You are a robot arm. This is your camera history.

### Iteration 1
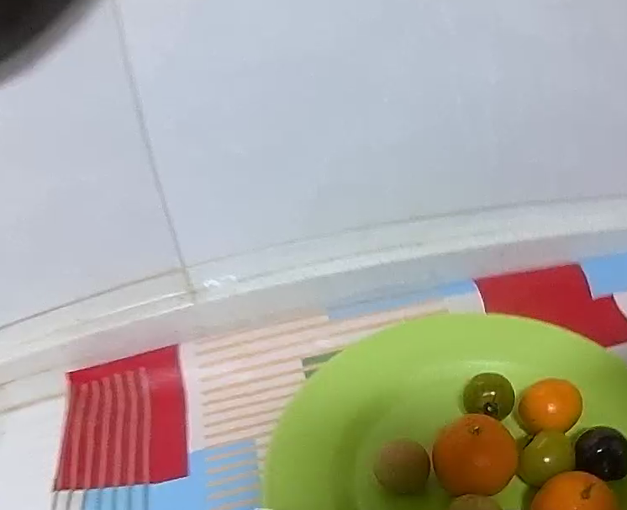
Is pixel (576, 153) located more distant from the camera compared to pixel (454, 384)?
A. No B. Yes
B. Yes

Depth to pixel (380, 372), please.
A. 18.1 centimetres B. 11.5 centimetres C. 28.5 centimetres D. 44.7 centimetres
C. 28.5 centimetres

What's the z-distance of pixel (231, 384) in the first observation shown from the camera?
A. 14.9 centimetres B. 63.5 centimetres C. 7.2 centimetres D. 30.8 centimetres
D. 30.8 centimetres


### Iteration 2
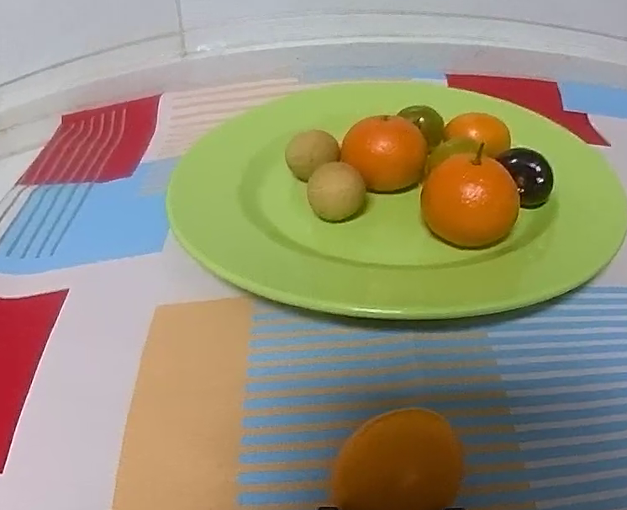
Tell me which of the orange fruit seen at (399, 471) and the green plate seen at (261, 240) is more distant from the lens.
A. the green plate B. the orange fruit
A. the green plate


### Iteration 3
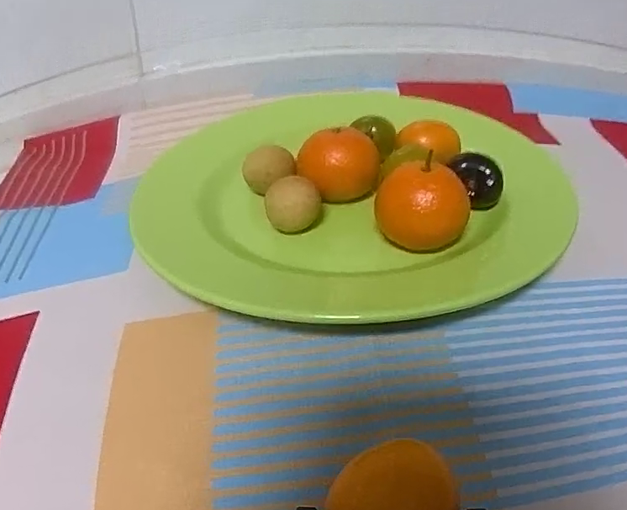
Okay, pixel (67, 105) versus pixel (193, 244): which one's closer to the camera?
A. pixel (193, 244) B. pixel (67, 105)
A. pixel (193, 244)

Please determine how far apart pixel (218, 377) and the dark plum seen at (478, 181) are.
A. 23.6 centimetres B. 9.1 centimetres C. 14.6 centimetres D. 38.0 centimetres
C. 14.6 centimetres

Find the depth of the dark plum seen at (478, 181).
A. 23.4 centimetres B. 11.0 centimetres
A. 23.4 centimetres

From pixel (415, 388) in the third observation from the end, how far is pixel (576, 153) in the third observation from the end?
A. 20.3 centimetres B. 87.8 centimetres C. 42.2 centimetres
A. 20.3 centimetres

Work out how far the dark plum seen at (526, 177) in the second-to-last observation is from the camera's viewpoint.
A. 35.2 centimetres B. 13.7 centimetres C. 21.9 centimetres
C. 21.9 centimetres

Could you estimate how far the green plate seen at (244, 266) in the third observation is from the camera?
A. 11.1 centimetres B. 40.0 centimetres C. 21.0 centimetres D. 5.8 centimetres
C. 21.0 centimetres

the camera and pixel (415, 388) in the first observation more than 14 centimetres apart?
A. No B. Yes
B. Yes

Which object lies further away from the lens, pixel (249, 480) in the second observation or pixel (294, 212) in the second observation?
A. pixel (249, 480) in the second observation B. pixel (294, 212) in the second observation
B. pixel (294, 212) in the second observation

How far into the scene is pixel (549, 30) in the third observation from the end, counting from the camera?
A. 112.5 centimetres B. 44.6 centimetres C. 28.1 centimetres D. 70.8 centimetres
C. 28.1 centimetres

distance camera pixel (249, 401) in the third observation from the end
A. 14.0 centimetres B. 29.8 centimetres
B. 29.8 centimetres

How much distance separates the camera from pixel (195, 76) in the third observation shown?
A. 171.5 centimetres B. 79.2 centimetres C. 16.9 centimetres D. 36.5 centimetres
D. 36.5 centimetres

